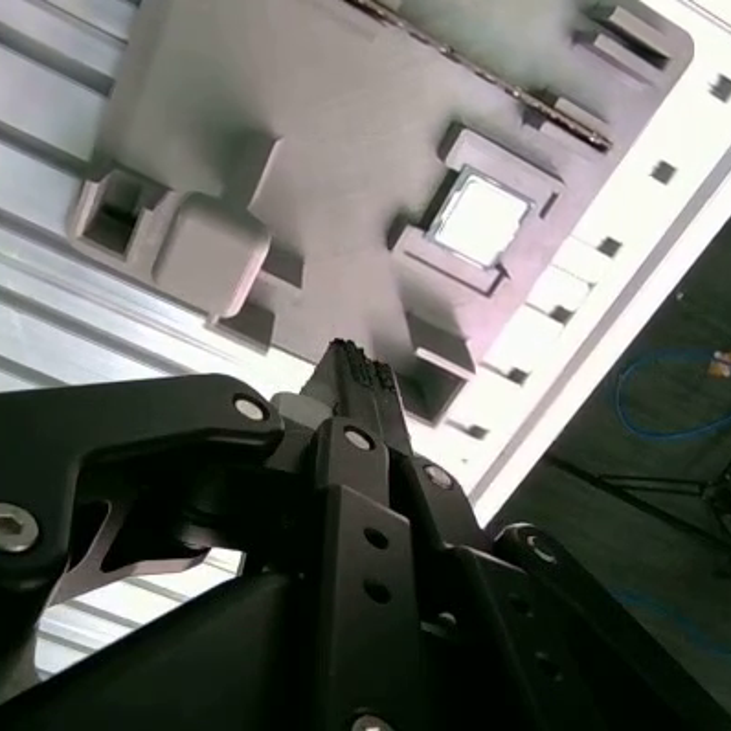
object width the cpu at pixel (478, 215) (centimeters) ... 3.6
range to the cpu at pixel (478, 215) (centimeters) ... 33.0
